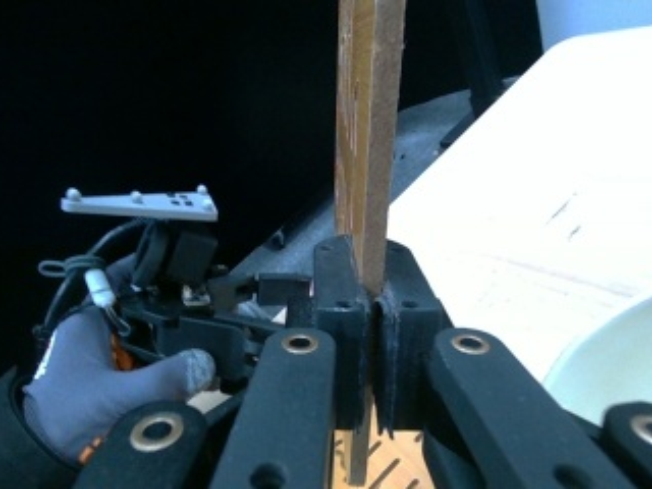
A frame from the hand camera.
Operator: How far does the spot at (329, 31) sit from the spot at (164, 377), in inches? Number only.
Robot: 54.9
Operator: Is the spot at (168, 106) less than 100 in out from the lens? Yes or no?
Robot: yes
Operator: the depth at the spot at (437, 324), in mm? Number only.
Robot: 76
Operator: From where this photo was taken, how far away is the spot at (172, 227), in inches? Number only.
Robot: 9.8
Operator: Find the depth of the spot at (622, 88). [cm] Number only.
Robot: 40.1
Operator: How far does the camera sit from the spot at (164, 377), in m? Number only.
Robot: 0.231
